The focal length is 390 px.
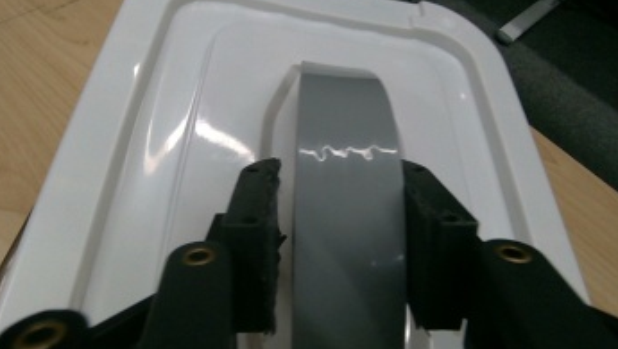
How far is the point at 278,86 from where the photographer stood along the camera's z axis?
199mm

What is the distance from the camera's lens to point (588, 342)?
5.1 centimetres

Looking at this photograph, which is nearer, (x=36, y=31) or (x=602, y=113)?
(x=36, y=31)

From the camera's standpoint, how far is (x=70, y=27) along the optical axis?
303mm

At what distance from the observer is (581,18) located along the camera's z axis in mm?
1674

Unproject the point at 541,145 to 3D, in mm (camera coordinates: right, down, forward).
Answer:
(209, -26, 353)

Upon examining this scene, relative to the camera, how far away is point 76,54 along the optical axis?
0.293 metres

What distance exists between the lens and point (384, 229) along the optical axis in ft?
0.291

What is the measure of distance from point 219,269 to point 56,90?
0.280 meters

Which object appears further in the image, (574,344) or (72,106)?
(72,106)

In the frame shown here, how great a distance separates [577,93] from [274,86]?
5.268 feet

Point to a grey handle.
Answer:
(341,244)

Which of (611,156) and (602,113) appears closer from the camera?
(611,156)

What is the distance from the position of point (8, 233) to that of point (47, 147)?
6.1 cm

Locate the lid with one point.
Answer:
[153,127]

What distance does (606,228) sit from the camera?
12.85 inches

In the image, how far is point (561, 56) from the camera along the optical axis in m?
1.517

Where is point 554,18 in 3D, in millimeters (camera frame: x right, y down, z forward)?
(1026, -652, 1626)

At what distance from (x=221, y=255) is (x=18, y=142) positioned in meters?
0.258
